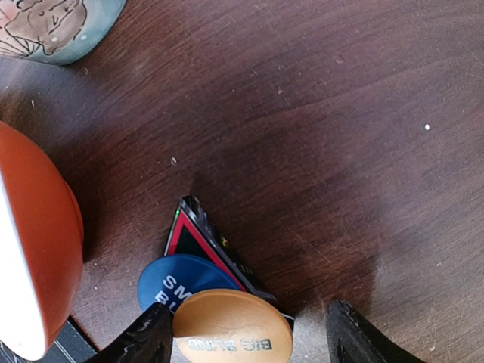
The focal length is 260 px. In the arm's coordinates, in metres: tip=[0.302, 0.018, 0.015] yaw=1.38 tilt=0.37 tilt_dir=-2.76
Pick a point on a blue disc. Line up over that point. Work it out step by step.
Blue disc: pixel (174, 277)
Where the gripper would land: (249, 317)
Error right in the picture ≈ -0.028 m
Error up in the picture ≈ 0.018 m
Picture right, in the arm's axes = (cos(yaw), sin(yaw)) = (cos(1.38), sin(1.38)) = (0.190, 0.982)
Picture up, in the arm's axes = (-sin(yaw), cos(yaw)) = (-0.982, 0.190)
Move = error right × picture right + error up × picture up = -0.028 × (0.190, 0.982) + 0.018 × (-0.982, 0.190) = (-0.023, -0.024) m
New position = tip + move = (0.302, 0.018) + (-0.023, -0.024) = (0.279, -0.006) m
Distance to move = √((-0.023)² + (-0.024)²) = 0.033 m
Lined up before moving (within 0.02 m)? 0.033 ≥ 0.02, so no
